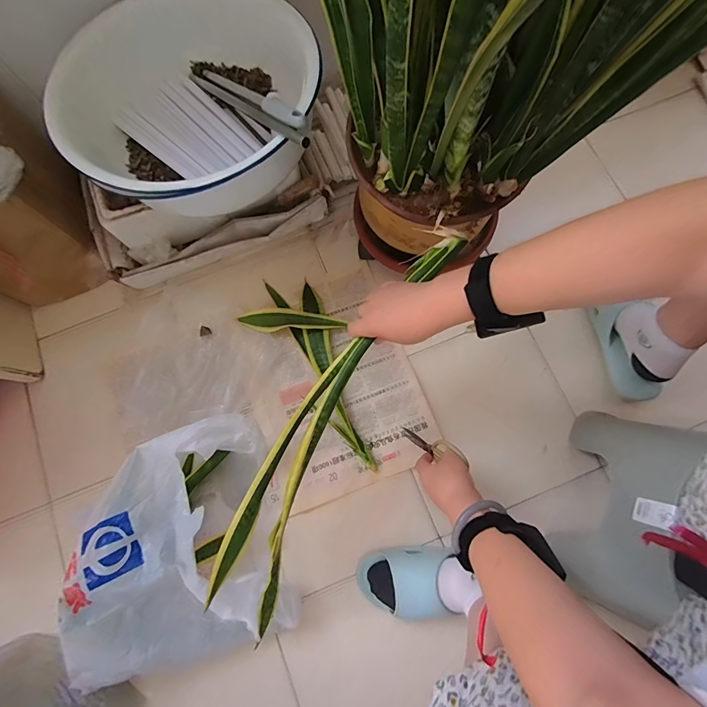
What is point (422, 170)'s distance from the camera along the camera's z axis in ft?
1.592

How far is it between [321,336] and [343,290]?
4.30 inches

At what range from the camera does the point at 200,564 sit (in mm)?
581

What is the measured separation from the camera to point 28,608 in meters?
0.627

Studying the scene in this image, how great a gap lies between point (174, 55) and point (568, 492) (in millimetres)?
950

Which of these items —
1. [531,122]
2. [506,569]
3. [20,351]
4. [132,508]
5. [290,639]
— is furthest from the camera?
[20,351]

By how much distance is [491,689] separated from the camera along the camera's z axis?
336 millimetres

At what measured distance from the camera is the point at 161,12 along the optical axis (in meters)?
0.616

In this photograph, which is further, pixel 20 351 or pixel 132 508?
pixel 20 351

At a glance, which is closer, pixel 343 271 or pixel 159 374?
pixel 159 374

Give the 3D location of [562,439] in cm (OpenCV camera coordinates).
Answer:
(36.3, 14.9, 68.6)

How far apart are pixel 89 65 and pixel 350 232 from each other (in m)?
0.474

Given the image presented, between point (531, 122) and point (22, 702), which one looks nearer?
point (531, 122)

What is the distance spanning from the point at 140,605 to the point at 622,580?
64.0 cm

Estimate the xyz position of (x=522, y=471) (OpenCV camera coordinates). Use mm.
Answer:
(288, 201, 674)

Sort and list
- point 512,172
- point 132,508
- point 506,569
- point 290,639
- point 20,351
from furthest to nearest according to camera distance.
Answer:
point 20,351
point 290,639
point 132,508
point 512,172
point 506,569

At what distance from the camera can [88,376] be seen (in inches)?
28.87

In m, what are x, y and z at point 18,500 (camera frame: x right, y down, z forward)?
(-0.580, 0.254, 0.683)

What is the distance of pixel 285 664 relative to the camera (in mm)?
619

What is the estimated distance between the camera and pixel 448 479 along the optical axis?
19.57 inches

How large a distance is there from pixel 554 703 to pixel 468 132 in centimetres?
49.0

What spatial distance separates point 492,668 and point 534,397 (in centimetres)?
45.8

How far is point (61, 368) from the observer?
2.409 ft
